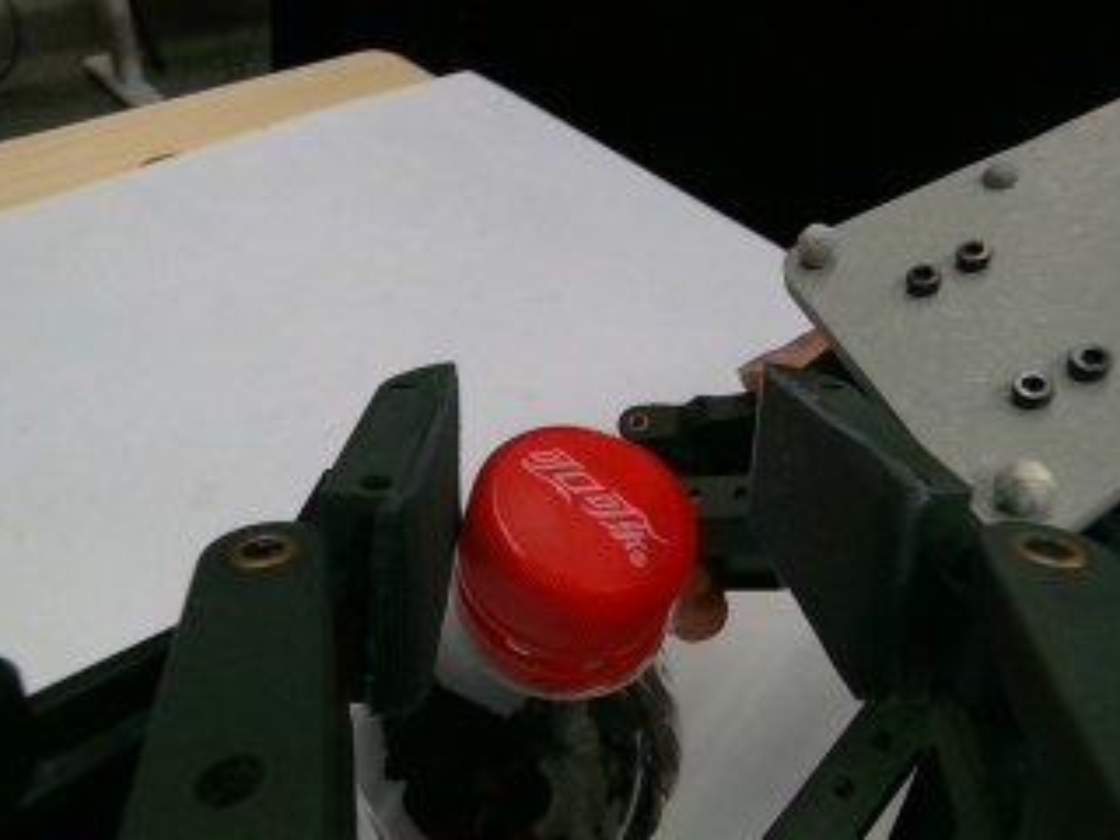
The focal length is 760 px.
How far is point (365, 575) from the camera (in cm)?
7.9
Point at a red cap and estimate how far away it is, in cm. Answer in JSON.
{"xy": [586, 635], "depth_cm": 9.3}
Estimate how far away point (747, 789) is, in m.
0.274
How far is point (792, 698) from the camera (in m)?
0.301
